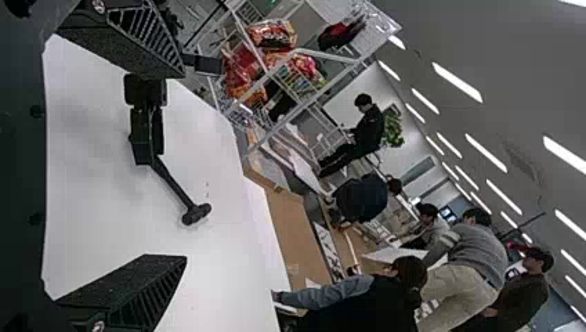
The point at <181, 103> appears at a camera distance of 32.5 in.
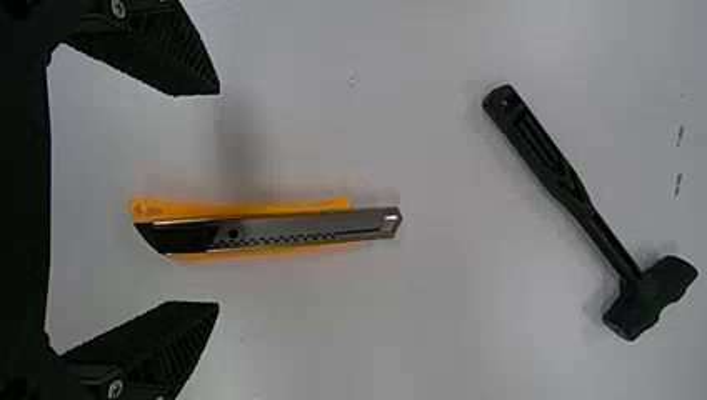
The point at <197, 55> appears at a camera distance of 7.0 in.
